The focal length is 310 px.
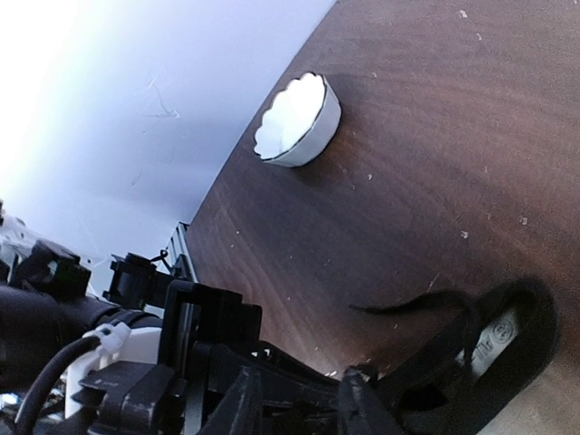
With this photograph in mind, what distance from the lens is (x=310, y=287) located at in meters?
0.310

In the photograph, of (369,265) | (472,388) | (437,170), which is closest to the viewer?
(472,388)

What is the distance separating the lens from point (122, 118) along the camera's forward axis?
53.8cm

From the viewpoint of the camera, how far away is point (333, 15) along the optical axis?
1.723 feet

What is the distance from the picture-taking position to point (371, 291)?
0.255m

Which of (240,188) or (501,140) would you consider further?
(240,188)

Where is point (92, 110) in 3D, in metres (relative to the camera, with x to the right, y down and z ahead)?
(-0.407, -0.213, 0.504)

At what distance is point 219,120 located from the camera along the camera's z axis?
61.0 centimetres

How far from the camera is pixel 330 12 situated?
0.541 m

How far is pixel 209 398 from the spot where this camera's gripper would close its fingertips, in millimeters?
53

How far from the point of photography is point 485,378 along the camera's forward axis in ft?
0.375

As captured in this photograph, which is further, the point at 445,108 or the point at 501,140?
the point at 445,108

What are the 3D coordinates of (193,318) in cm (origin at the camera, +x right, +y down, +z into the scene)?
(-4.7, 4.8, 13.2)

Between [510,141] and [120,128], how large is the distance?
64.4cm

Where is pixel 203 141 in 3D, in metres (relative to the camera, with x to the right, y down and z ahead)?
(-0.193, -0.156, 0.621)

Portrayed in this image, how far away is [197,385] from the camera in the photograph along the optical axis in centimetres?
11.6

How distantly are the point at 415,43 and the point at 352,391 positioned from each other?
1.258ft

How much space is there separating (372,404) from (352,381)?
0.048 feet

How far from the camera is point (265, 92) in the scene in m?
0.613

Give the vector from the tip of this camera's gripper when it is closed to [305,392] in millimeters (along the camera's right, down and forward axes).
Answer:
(3, 21, 24)

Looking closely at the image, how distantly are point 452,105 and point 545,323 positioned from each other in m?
0.217

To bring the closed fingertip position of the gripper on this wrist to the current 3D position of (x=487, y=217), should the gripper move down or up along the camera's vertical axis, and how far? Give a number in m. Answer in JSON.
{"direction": "up", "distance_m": 0.053}

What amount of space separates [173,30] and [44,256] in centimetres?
51.5

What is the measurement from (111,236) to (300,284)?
54.2 centimetres

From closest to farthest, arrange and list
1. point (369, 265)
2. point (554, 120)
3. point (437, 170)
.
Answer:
1. point (554, 120)
2. point (437, 170)
3. point (369, 265)

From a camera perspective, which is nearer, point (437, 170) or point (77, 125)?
point (437, 170)

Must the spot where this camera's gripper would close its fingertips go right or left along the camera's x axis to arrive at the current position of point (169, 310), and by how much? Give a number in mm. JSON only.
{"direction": "left", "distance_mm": 60}
